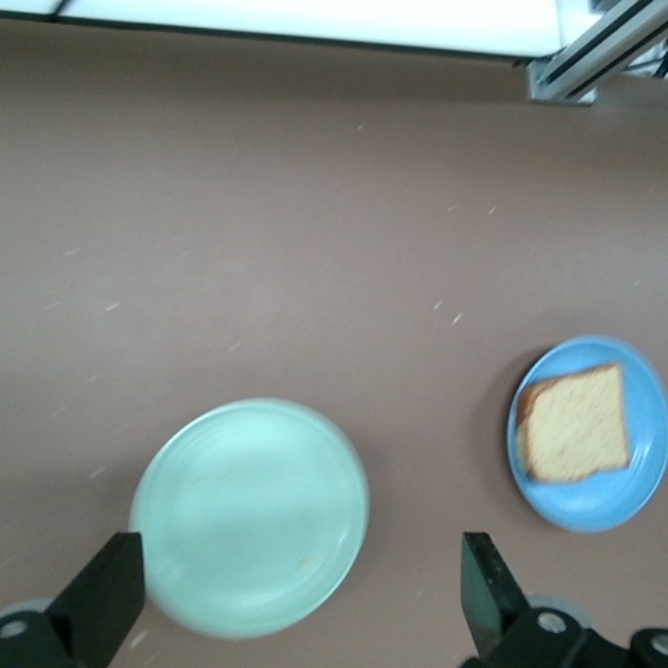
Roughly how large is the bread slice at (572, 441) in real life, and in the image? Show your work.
True size ~ 10.7 cm
Edge pixels: (566, 376), (577, 480)
Size in the image = sqrt((577 - 566)**2 + (480 - 376)**2) = 105 px
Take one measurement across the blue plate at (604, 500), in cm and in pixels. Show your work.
True size ~ 20.3 cm
Edge pixels: (589, 337), (589, 530)
Size in the image = 530 - 337 = 193 px
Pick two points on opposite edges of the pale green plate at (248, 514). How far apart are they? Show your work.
True size ~ 20.3 cm
Edge pixels: (222, 407), (281, 628)
Size in the image = sqrt((281 - 222)**2 + (628 - 407)**2) = 229 px
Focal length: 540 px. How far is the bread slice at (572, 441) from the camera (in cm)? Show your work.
Depth = focal length * true size / size in the image = 540 * 10.7 / 105 = 55.0 cm
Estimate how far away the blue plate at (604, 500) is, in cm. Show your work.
Depth = focal length * true size / size in the image = 540 * 20.3 / 193 = 56.8 cm
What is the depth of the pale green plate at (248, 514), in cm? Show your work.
Depth = focal length * true size / size in the image = 540 * 20.3 / 229 = 47.9 cm
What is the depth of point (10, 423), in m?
0.44
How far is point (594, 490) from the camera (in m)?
0.57
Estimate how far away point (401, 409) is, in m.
0.53
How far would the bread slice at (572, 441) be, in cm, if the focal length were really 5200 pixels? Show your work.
Depth = focal length * true size / size in the image = 5200 * 10.7 / 105 = 529.9 cm
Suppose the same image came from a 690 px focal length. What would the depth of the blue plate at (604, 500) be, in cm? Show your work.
Depth = focal length * true size / size in the image = 690 * 20.3 / 193 = 72.6 cm
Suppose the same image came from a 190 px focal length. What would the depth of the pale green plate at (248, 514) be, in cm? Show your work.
Depth = focal length * true size / size in the image = 190 * 20.3 / 229 = 16.8 cm
